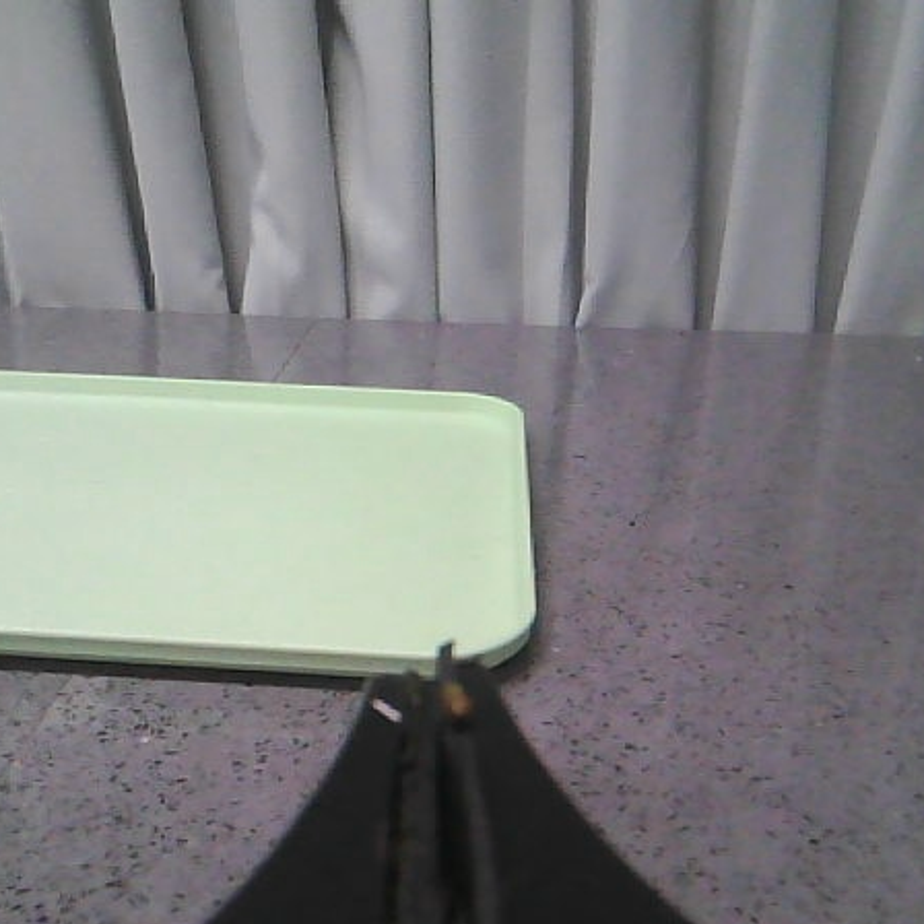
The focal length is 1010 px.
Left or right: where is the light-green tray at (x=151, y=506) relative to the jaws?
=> left
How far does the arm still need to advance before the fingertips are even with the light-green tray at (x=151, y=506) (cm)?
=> 28.7
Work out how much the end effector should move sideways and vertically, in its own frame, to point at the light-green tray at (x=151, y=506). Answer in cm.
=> 11.2 to the left / 8.9 down
